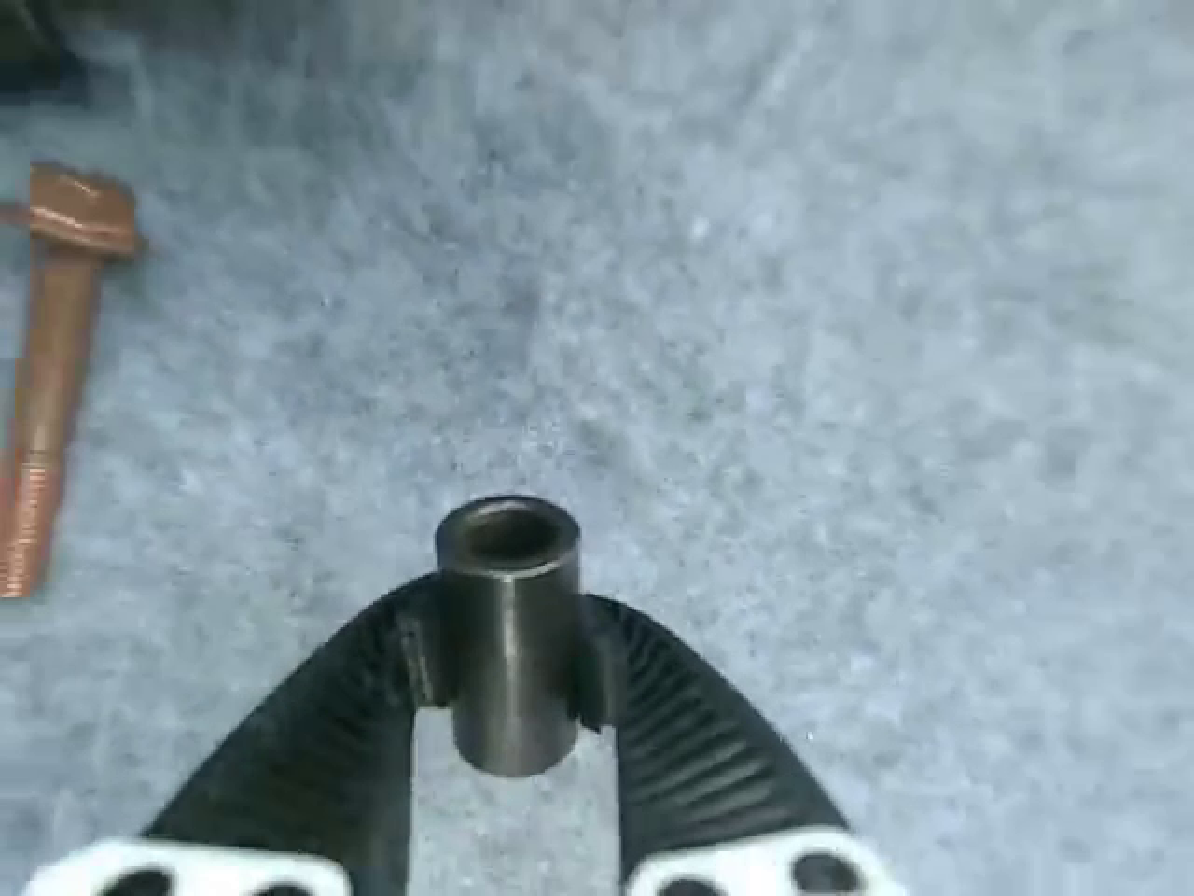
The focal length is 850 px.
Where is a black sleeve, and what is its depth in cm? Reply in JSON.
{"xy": [510, 637], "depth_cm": 10.6}
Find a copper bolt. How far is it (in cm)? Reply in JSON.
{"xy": [53, 357], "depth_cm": 13.2}
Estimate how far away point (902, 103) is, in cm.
14.5
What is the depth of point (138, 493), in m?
0.148
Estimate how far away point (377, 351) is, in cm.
14.6
